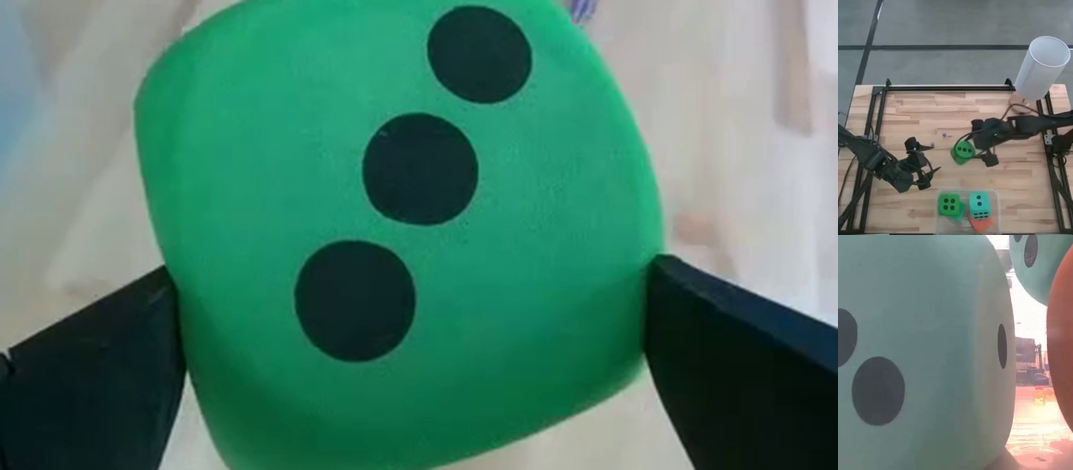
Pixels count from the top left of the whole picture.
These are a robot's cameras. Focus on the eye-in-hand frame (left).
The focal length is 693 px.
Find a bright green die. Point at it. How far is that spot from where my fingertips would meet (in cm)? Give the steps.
Where the fingertips would meet: pixel (431, 300), depth: about 10.9 cm
Bright green die: pixel (400, 218), depth: about 10.1 cm
Ahead = object depth - fingertip depth = 10.1 - 10.9 = -0.8 cm
Right of the fingertips: about -0.5 cm
Down from the fingertips: about -1.3 cm
Distance = sqrt(ahead^2 + right^2 + down^2) = sqrt((-0.8)^2 + (-0.5)^2 + (-1.3)^2) = 1.6 cm
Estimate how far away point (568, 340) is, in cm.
10.1
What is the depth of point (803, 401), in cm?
7.1
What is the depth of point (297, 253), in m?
0.099
